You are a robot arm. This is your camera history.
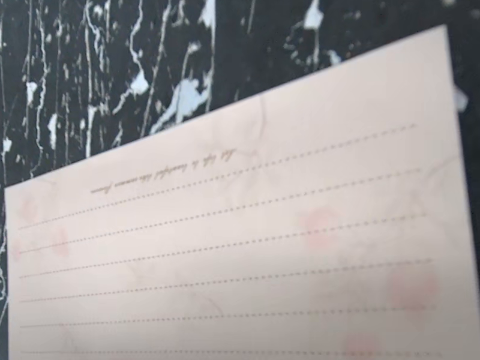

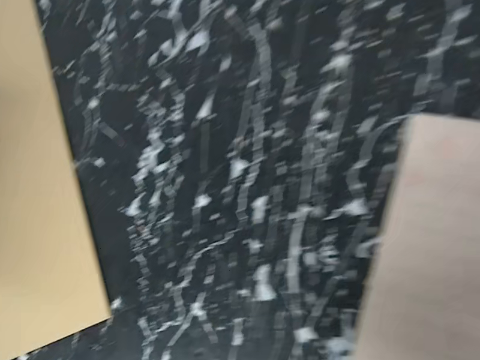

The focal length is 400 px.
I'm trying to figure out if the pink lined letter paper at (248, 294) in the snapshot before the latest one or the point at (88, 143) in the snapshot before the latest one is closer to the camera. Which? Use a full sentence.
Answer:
In the comparison between the pink lined letter paper at (248, 294) in the snapshot before the latest one and the point at (88, 143) in the snapshot before the latest one, the closer to the camera is the pink lined letter paper at (248, 294) in the snapshot before the latest one.
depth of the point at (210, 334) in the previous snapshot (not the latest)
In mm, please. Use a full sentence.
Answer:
The point at (210, 334) in the previous snapshot (not the latest) sits 91 millimeters from the camera.
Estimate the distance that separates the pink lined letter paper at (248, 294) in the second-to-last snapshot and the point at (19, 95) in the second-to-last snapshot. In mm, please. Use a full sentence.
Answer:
The real-world distance between the pink lined letter paper at (248, 294) in the second-to-last snapshot and the point at (19, 95) in the second-to-last snapshot is approximately 109 millimeters.
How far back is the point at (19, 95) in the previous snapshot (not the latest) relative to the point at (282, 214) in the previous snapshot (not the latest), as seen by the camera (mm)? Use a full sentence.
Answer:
The front-to-back separation from the point at (282, 214) in the previous snapshot (not the latest) back to the point at (19, 95) in the previous snapshot (not the latest) is 54 millimeters.
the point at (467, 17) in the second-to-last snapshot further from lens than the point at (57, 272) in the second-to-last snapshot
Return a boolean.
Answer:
false
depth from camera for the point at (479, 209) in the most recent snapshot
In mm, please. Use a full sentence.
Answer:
The point at (479, 209) in the most recent snapshot has a depth from the camera of 153 millimeters.
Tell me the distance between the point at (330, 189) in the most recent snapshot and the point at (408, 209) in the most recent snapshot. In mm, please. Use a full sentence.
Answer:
Taking depth into account, the point at (330, 189) in the most recent snapshot and the point at (408, 209) in the most recent snapshot are 31 millimeters apart.
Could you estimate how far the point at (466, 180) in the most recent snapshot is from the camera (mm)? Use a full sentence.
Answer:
In camera coordinates, the point at (466, 180) in the most recent snapshot has a depth of 157 millimeters.
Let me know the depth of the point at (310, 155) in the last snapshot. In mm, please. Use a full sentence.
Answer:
Looking through the camera, the point at (310, 155) in the last snapshot is about 177 millimeters away.
